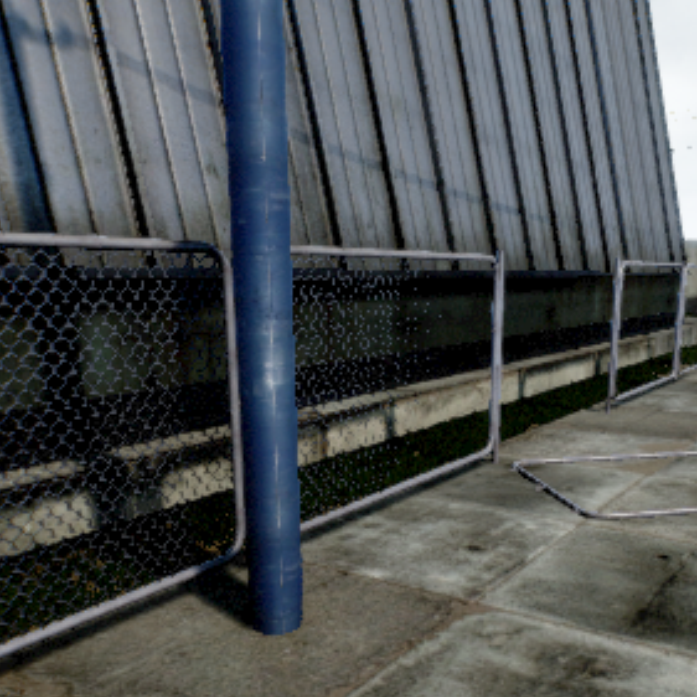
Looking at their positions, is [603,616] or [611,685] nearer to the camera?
[611,685]

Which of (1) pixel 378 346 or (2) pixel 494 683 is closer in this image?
(2) pixel 494 683

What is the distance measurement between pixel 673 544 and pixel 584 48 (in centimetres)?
1617

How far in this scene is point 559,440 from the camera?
31.3 feet

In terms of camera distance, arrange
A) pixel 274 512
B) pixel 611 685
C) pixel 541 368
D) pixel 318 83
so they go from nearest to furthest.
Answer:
pixel 611 685
pixel 274 512
pixel 318 83
pixel 541 368

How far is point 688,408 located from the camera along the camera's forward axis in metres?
11.8

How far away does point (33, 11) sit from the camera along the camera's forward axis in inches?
296

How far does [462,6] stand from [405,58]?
8.62 ft

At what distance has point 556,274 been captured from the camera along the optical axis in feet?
49.9

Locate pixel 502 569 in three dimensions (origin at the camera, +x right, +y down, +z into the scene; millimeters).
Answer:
(1087, 1552, 5300)

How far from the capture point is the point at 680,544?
570cm

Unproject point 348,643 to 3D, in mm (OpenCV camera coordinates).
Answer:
(9, 1657, 4257)

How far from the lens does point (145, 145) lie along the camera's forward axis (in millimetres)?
8177

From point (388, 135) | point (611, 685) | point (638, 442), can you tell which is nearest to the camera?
point (611, 685)

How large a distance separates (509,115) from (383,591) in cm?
1175

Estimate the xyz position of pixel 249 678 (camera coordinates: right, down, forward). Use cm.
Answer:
(-50, 169, 391)

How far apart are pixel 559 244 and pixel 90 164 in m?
10.5

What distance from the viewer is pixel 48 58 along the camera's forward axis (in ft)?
24.7

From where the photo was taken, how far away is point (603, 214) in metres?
18.7

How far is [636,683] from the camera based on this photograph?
368 centimetres

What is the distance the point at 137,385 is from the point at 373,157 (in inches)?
202

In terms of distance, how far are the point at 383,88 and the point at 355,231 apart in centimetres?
245

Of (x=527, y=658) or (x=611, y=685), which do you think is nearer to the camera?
(x=611, y=685)
